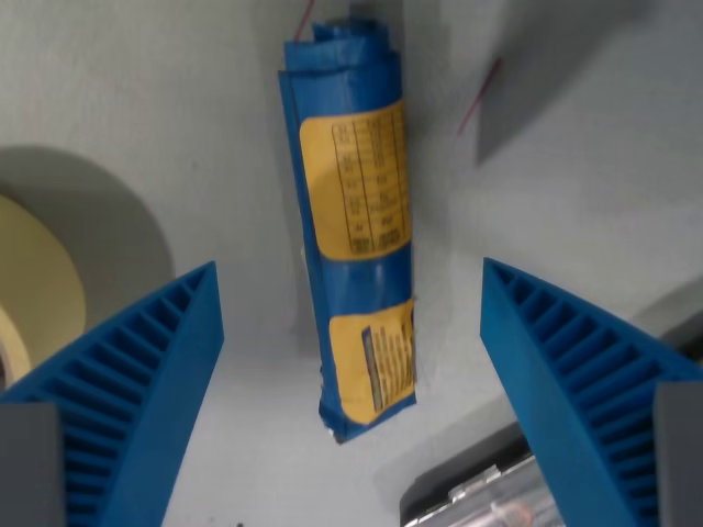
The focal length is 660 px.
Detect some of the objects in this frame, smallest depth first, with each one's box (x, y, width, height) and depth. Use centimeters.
1. blue cylindrical package: [279, 20, 136, 422], 20.0 cm
2. masking tape roll: [0, 195, 86, 191], 23.0 cm

